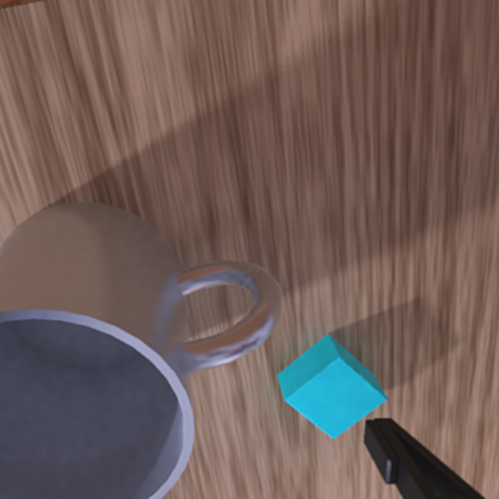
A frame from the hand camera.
Given the gripper's current pointing direction, how far ahead of the fingertips is the block located at (331, 387)? [inches] Number only.
4.1

What's the left-right separation from the fingertips to the mug? [inches] Number only. Count right as positive.
-1.8

Which way is point (60, 140) from the hand, and how far along each of the hand's axes? [inches] Number only. Count right and up and forward as positive.
[-1.6, +2.4, +4.2]

Before grasping the block located at (331, 387), should you move the gripper right? (Y/N)
Y

Point (152, 321) closer than 0.7 inches to the fingertips? (Y/N)
N

Point (412, 332) left of the gripper? (Y/N)
N

